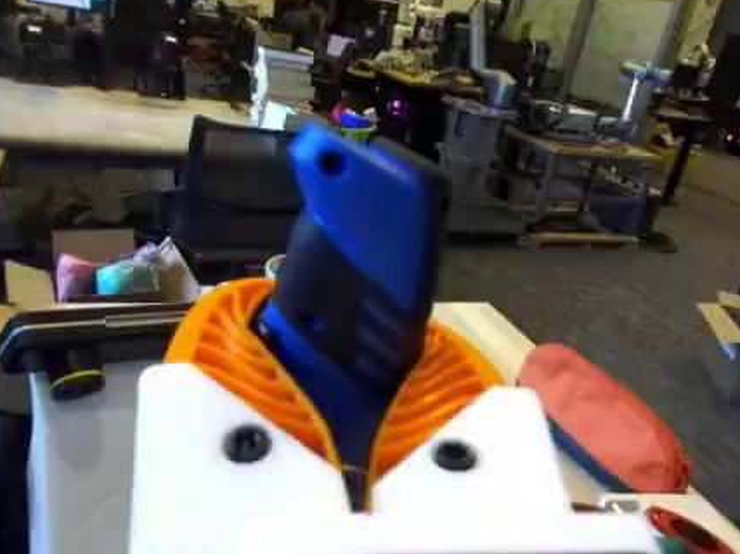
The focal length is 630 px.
Roughly how far is the surface at (557, 217) from the barrel at (356, 272) in the actual scene?
Answer:
4.92 meters.
i need the depth for the barrel at (356, 272)
Answer:
0.17 meters.
Calculate the distance from the surface at (397, 341) to the surface at (87, 42).
Answer:
3.87 meters.
Which has more distance from the camera: the surface at (397, 341) or the surface at (87, 42)?
Answer:
The surface at (87, 42).
